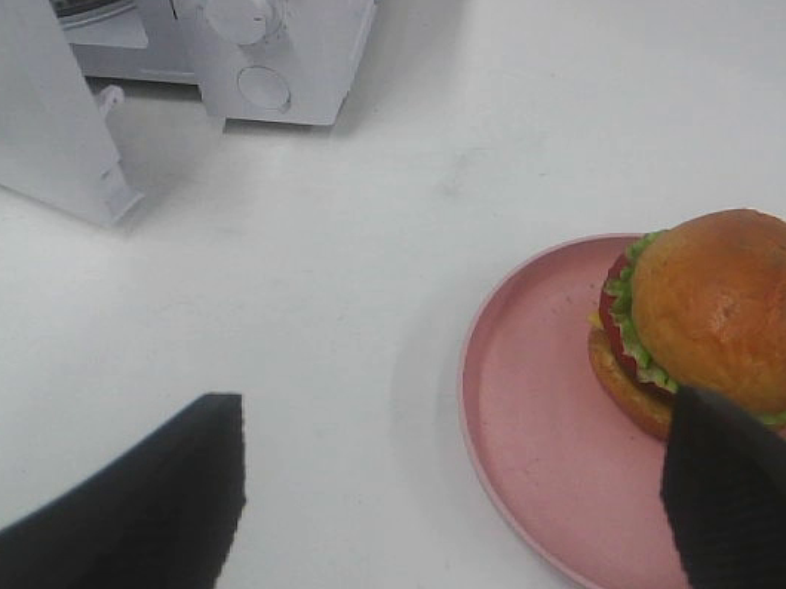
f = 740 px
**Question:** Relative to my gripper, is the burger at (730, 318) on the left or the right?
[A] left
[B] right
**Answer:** [B] right

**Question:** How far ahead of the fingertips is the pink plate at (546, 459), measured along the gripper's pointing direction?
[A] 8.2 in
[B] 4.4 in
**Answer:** [A] 8.2 in

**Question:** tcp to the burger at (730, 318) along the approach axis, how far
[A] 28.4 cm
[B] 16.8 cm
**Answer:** [B] 16.8 cm

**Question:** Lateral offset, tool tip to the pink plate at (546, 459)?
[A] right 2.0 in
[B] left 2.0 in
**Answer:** [A] right 2.0 in

